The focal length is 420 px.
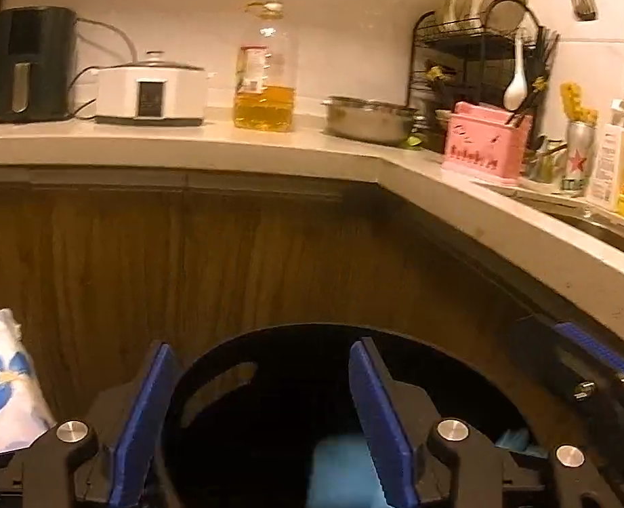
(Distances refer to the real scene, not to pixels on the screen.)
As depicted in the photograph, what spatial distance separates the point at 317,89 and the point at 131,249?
2.591ft

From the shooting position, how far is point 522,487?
0.226ft

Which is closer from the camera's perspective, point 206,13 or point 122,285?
point 122,285

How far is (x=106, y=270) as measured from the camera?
0.69 metres

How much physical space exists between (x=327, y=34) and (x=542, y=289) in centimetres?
104.9

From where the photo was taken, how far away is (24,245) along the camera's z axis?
625mm

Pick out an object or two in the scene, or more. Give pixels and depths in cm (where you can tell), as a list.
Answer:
- crumpled blue glove (339, 483)
- round black trash bin (194, 483): 25.5 cm
- stone counter (532, 224): 37.8 cm

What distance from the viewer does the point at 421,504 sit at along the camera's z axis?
0.07 meters

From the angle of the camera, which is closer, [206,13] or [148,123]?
[148,123]

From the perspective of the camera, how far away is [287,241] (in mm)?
761

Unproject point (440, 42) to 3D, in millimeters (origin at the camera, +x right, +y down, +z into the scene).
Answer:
(413, -641, 1132)

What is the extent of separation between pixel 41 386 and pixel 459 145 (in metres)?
0.99

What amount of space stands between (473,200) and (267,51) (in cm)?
68.7

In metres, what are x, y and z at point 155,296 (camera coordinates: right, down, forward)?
(-0.285, 0.078, 0.728)

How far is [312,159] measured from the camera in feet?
2.29

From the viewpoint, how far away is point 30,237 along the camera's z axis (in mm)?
623

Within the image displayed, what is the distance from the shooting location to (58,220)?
630mm

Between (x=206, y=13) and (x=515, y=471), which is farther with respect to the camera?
(x=206, y=13)
